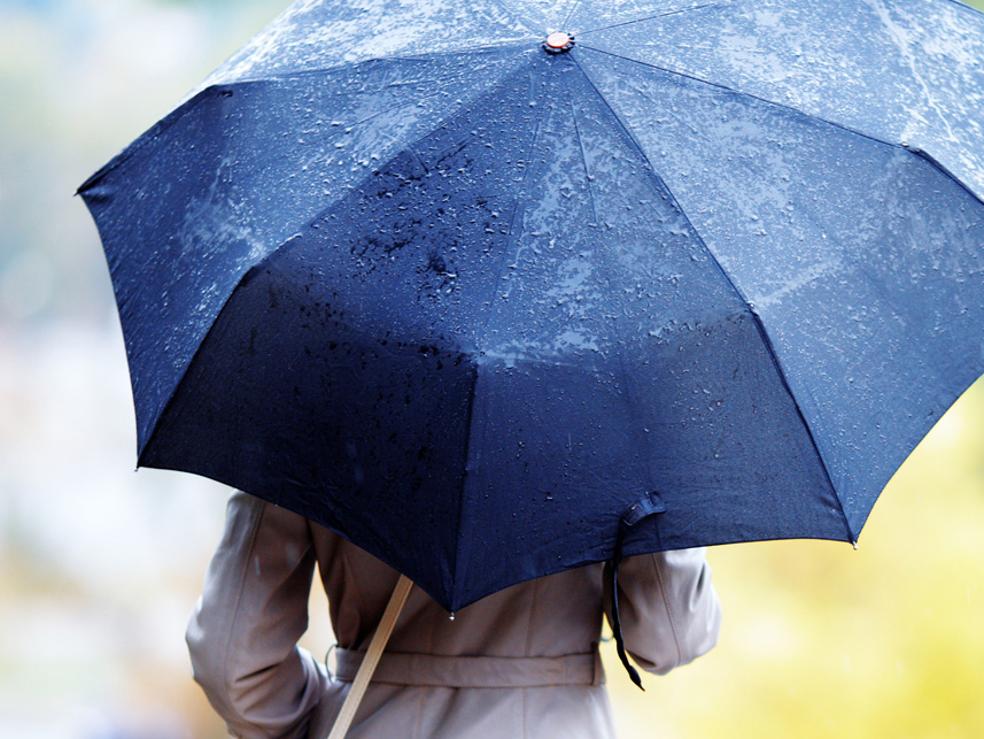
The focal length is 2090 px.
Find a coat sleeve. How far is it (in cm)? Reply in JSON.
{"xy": [258, 628], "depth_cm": 213.2}
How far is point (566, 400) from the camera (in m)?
1.796
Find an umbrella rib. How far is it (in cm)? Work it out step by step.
Pixel: (478, 359)
Endpoints: (454, 576), (547, 83)
Apparent size = √((547 − 454)² + (576 − 83)²) = 502 px
Real size ≈ 43.6 cm
Depth = focal length × real size / apparent size = 2090 × 43.6 / 502 = 181.5 cm
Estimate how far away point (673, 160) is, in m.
1.846
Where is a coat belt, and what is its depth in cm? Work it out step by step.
Pixel: (474, 669)
Endpoints: (334, 667), (601, 674)
Apparent size = √((601 − 334)² + (674 − 667)²) = 267 px
Real size ≈ 27.2 cm
Depth = focal length × real size / apparent size = 2090 × 27.2 / 267 = 212.9 cm
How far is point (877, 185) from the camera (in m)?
1.900
